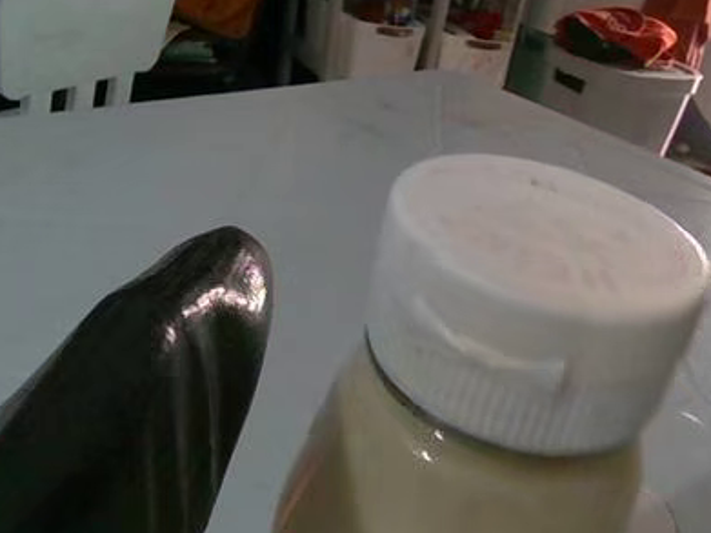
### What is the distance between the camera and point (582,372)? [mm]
73 mm

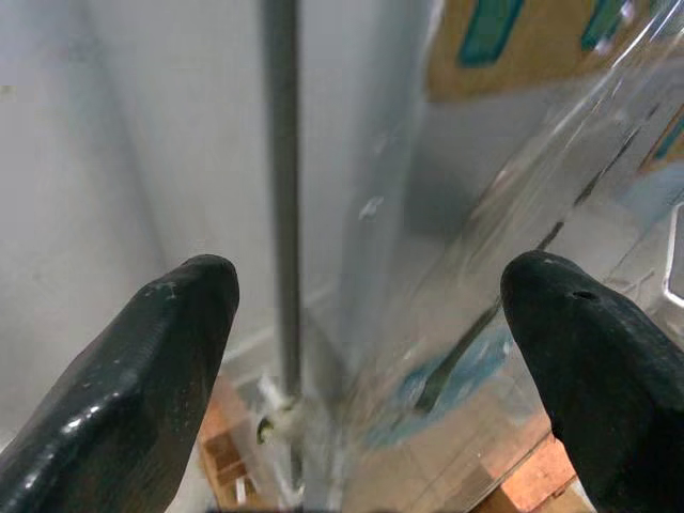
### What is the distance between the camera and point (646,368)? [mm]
61 mm

